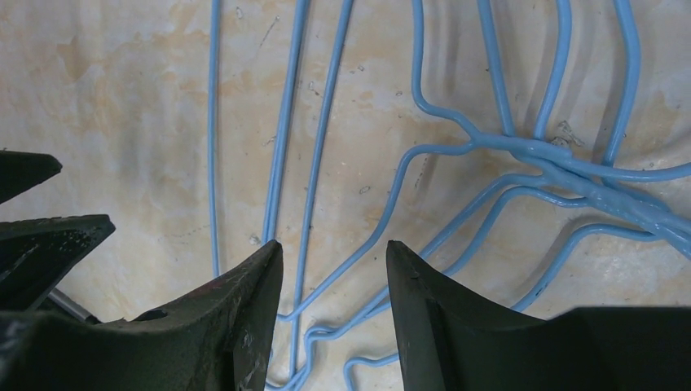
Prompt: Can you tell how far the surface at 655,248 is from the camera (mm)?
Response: The surface at 655,248 sits about 128 mm away.

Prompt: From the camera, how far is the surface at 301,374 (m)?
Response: Estimated at 0.227 m.

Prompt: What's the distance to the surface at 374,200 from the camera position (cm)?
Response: 17.6 cm.

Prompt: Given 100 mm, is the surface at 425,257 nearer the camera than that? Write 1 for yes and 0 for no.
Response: 0

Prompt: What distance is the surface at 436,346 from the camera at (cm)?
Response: 7.5 cm or so.

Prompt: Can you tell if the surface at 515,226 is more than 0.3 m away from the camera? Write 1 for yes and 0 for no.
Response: 0

